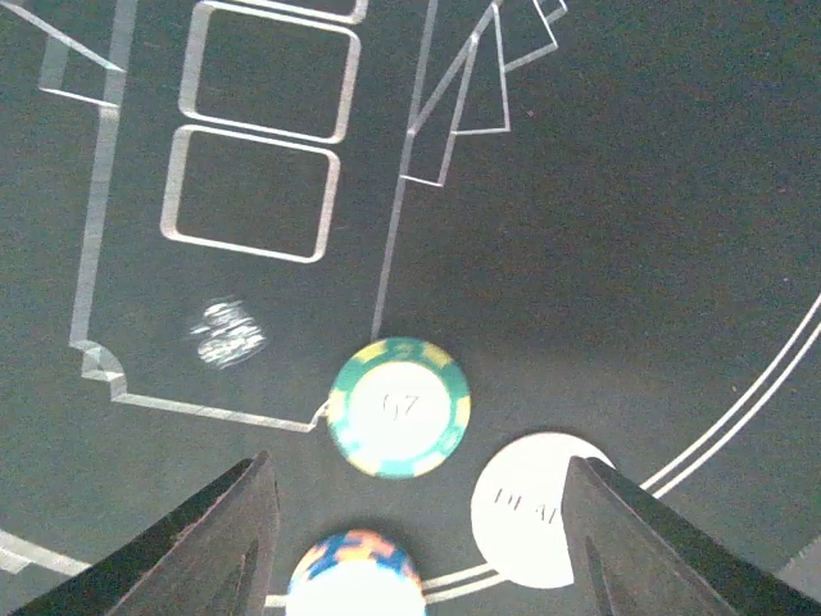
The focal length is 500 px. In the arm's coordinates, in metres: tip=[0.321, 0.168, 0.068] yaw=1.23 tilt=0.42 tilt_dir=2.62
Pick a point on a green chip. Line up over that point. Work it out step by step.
Green chip: pixel (400, 397)
Spot straight below the gripper: (405, 419)
Offset right in the image: about -0.001 m
Offset up in the image: about 0.007 m
Image right, in the arm's axes = (cos(yaw), sin(yaw)) = (cos(1.23), sin(1.23)) = (0.334, 0.942)
Image up, in the arm's axes = (-sin(yaw), cos(yaw)) = (-0.942, 0.334)
Move = offset right * image right + offset up * image up = -0.001 * (0.334, 0.942) + 0.007 * (-0.942, 0.334) = (-0.007, 0.001) m
Target = tip + move = (0.321, 0.168) + (-0.007, 0.001) = (0.314, 0.169) m
Distance to move = sqrt((-0.007)^2 + 0.001^2) = 0.007 m
Lined up before moving (within 0.02 m)? 0.007 < 0.02, so yes
